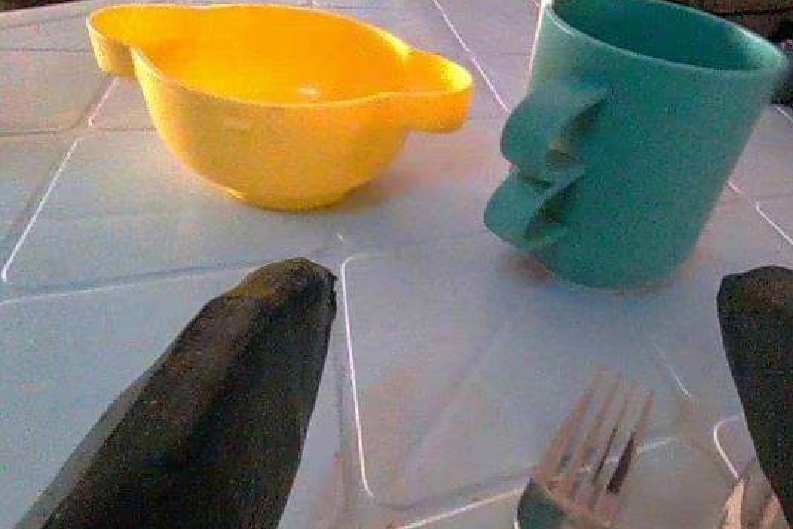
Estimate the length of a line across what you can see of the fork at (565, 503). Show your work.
Real span ≈ 2.2 cm
Edge pixels: (527, 486), (610, 524)
Apparent span = sqrt((610 - 527)^2 + (524 - 486)^2) = 91 px
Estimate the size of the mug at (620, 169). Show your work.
Real span ≈ 11.0 cm
Edge pixels: (582, 284), (675, 5)
Apparent span = sqrt((675 - 582)^2 + (284 - 5)^2) = 294 px
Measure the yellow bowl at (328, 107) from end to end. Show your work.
Real span ≈ 11.1 cm
Edge pixels: (147, 107), (467, 107)
Apparent span = 467 - 147 = 320 px
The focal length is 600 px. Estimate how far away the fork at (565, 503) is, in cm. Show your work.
Distance = focal length * real span / apparent span = 600 * 2.2 / 91 = 14.5 cm
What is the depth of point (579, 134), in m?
0.179
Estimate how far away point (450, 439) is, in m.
0.164
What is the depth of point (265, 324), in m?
0.073
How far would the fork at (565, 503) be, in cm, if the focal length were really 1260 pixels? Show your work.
Distance = focal length * real span / apparent span = 1260 * 2.2 / 91 = 30.5 cm
